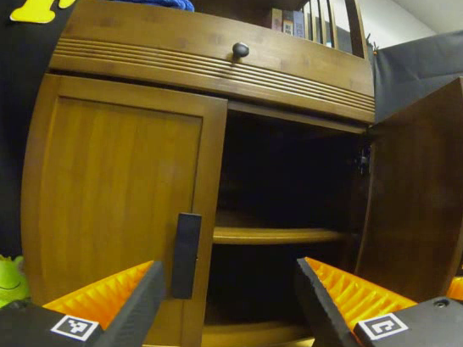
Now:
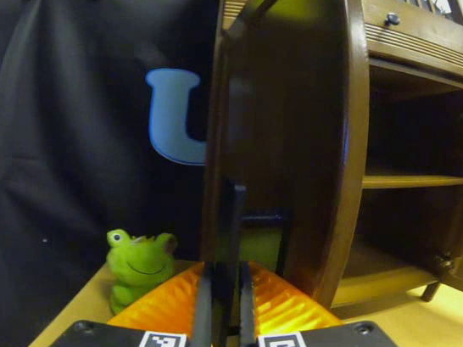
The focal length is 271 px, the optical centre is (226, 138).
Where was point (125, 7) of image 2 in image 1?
[31, 34]
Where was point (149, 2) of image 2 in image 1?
[53, 31]
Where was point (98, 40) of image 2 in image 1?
[3, 65]
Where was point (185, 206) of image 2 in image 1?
hidden
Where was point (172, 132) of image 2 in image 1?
hidden
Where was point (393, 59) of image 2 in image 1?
[231, 96]
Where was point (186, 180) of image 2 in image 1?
hidden
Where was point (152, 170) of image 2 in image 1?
hidden
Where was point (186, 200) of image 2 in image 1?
hidden
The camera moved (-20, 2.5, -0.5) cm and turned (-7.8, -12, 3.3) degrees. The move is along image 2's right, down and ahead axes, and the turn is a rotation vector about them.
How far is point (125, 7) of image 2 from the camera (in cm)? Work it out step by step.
In image 1: (31, 34)
Lens distortion: too large to triangulate
Depth by eye ≈ 74.6 cm
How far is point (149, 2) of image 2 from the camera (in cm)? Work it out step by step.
In image 1: (53, 31)
Lens distortion: too large to triangulate
Depth by eye ≈ 76.4 cm
